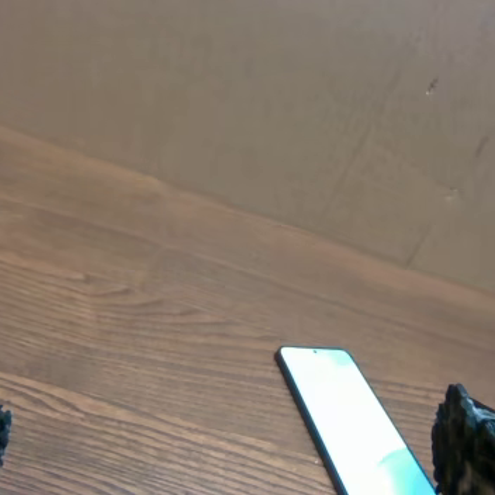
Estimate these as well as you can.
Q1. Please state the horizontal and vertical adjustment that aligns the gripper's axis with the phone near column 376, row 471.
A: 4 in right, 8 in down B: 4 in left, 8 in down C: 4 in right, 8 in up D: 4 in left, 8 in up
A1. A

